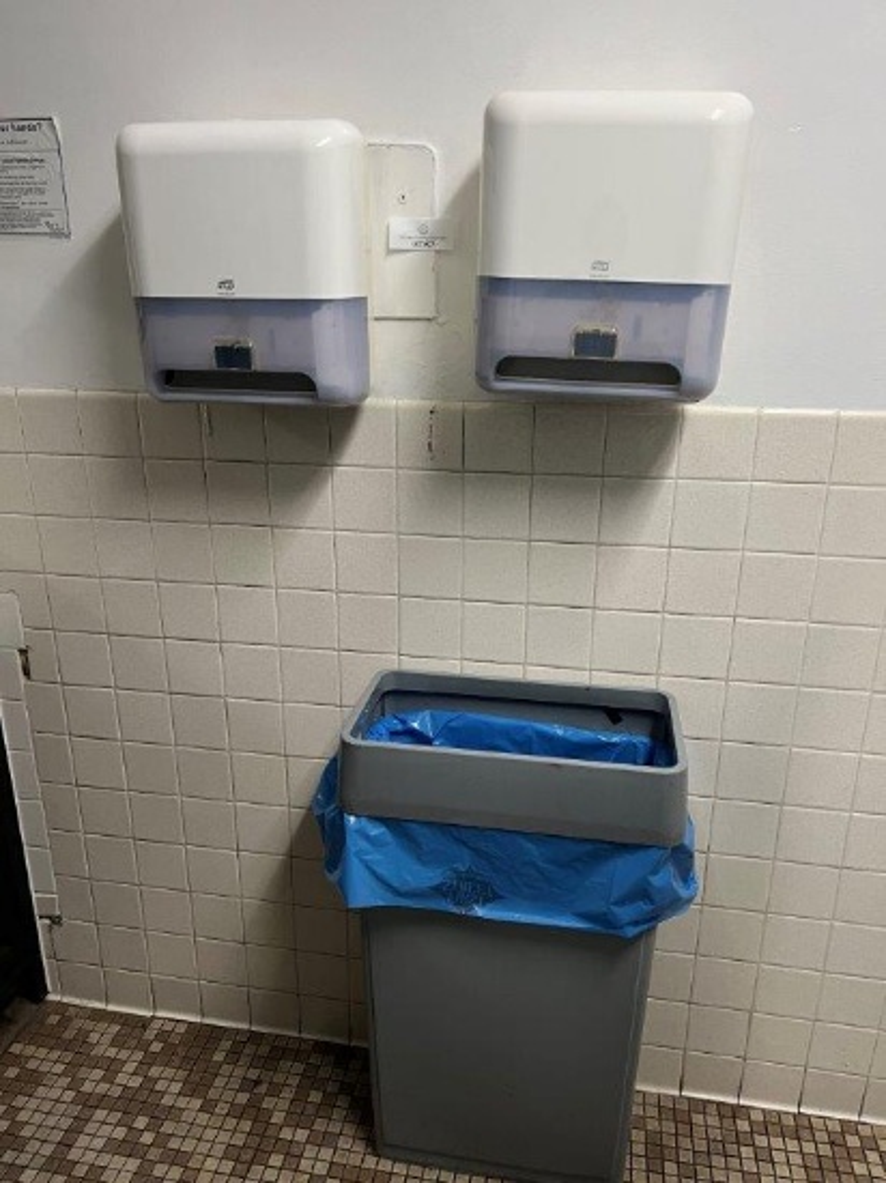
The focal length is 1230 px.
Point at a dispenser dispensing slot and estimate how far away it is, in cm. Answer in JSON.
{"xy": [588, 371], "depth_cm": 156.0}
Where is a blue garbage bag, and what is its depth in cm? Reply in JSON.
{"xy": [506, 852], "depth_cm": 163.0}
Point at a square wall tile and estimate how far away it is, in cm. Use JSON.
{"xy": [794, 446], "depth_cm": 166.4}
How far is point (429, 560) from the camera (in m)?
1.801
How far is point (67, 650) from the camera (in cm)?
195.7
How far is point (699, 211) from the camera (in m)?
1.452
